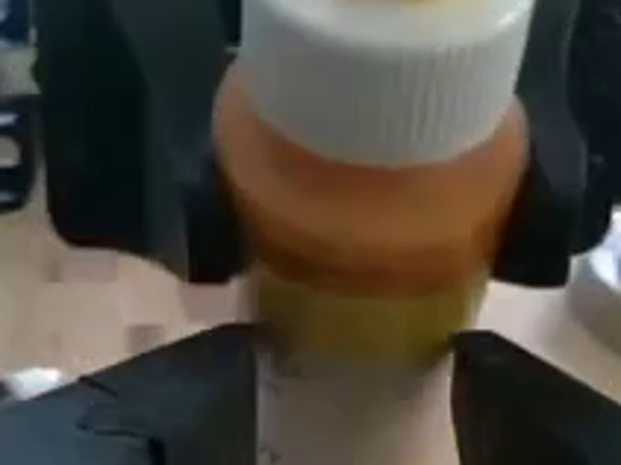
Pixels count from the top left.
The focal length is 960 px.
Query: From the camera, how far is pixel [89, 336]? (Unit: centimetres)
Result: Approx. 50.7 cm.
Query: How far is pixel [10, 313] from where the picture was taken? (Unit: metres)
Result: Approx. 0.514 m.
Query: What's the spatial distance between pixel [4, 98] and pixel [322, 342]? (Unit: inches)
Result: Approx. 4.1 in.
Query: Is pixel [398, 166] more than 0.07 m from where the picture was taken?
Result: Yep.
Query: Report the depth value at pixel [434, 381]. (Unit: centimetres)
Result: Approx. 11.6 cm.
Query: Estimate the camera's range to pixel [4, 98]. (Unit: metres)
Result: Approx. 0.184 m.
